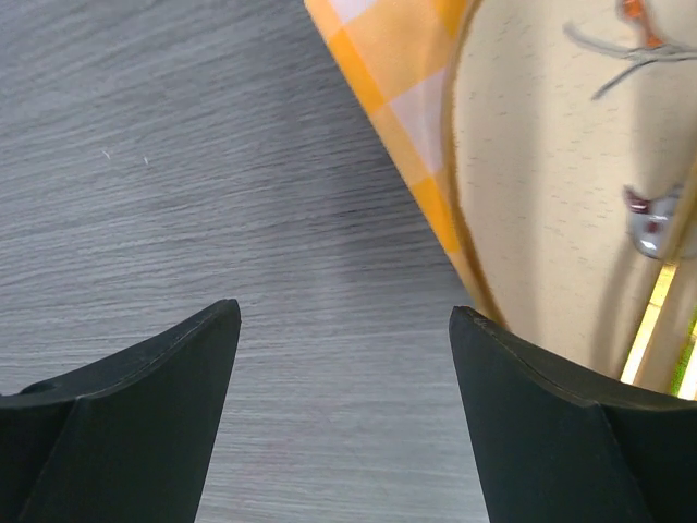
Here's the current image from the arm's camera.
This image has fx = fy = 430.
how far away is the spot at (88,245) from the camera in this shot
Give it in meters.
About 0.210m.
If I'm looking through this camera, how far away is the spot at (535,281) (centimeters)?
About 14.6cm.
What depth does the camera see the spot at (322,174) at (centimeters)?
About 16.5cm.
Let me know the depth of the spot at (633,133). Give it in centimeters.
About 12.7cm.
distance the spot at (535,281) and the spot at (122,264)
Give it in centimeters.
About 18.6cm.
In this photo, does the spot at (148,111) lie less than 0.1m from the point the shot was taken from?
No.
